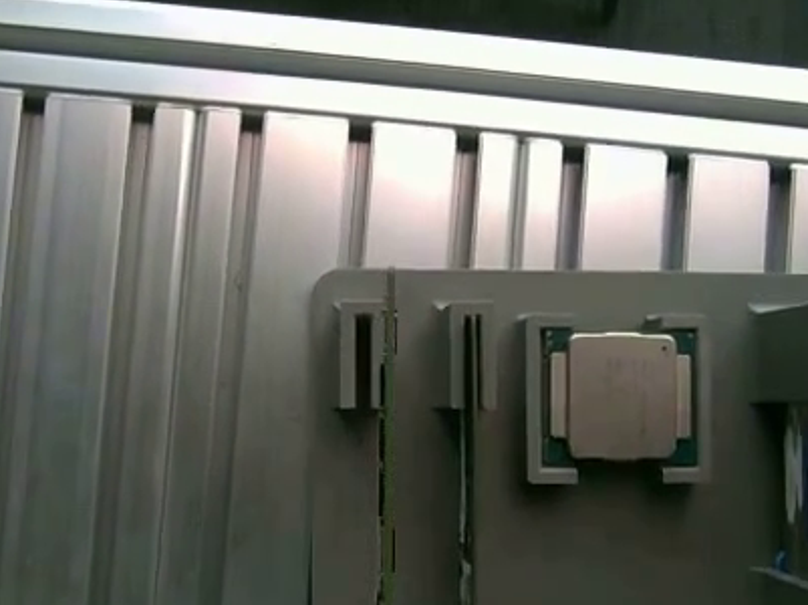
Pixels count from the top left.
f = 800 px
What distance separates the square silver processor from the camera? No need to be exact.
about 11 inches

Planning a pinch grasp: is the square silver processor narrower than the 3 inches finger gap? Reply YES or NO.
YES

